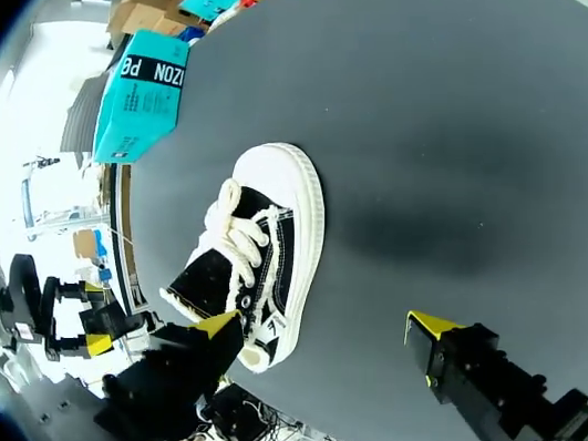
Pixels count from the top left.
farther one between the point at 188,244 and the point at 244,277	the point at 188,244
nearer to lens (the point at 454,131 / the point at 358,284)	the point at 454,131
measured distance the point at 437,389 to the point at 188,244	0.410m
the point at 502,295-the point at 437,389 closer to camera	the point at 437,389
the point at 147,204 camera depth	0.511m
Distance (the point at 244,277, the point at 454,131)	0.212m
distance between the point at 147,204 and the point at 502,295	0.678m
